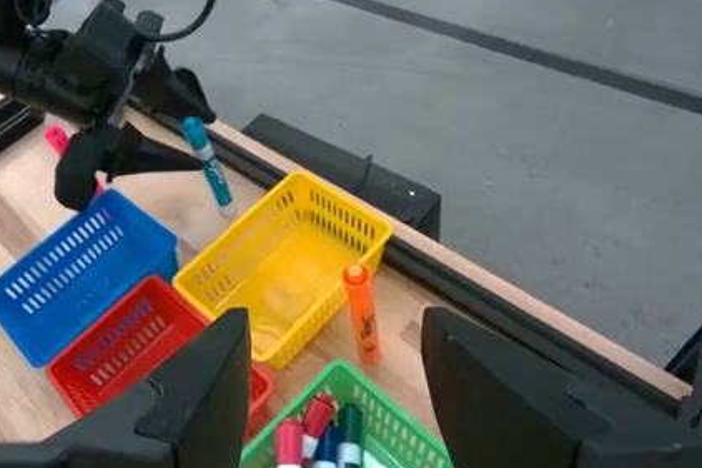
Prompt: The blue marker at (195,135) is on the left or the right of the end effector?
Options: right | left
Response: left

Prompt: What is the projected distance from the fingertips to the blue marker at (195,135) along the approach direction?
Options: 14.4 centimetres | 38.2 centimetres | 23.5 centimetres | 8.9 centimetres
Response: 38.2 centimetres

